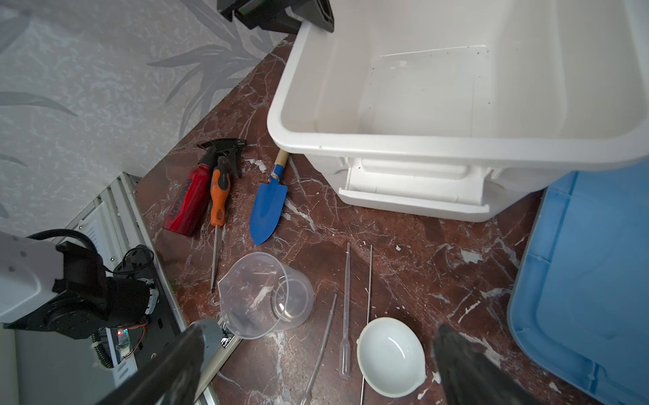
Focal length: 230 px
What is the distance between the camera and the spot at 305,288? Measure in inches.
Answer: 10.8in
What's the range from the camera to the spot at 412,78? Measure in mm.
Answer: 368mm
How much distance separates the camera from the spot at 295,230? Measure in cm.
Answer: 34.5cm
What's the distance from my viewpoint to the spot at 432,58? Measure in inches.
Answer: 14.5in
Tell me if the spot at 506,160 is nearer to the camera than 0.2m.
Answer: yes
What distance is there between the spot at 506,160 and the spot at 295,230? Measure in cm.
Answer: 26.4cm
